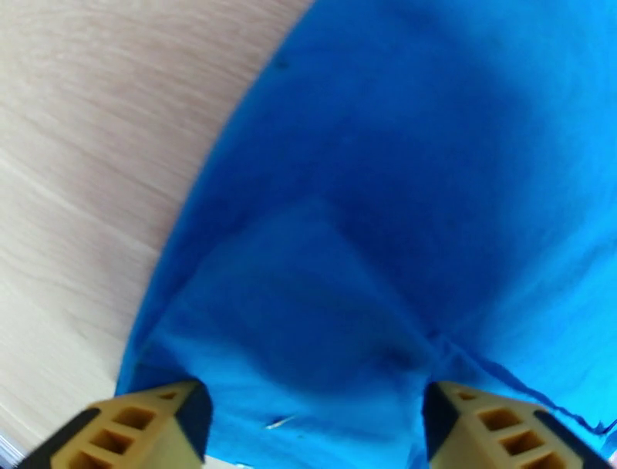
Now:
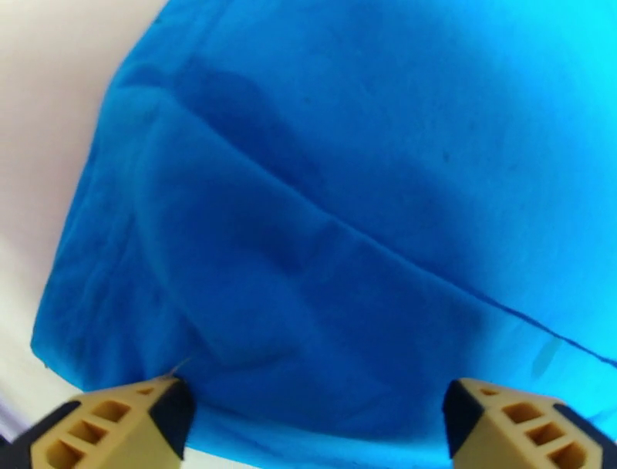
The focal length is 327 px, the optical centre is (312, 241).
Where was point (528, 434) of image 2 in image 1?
on the gripper
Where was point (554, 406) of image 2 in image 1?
on the gripper
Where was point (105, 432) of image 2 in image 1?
on the gripper
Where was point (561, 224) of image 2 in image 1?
out of view
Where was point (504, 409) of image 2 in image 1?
on the gripper
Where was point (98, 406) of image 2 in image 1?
on the gripper
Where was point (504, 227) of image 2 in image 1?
out of view
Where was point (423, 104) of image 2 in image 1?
out of view
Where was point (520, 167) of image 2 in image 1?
out of view
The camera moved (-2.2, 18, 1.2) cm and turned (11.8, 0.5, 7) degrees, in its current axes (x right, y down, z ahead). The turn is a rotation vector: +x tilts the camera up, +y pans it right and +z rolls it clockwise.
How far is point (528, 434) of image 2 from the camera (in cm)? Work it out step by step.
Match in image 1: it moves with the camera, so can't triangulate
Depth by eye: about 5.6 cm
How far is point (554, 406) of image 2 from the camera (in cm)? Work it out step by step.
Match in image 1: it moves with the camera, so can't triangulate
Depth by eye: about 5.9 cm
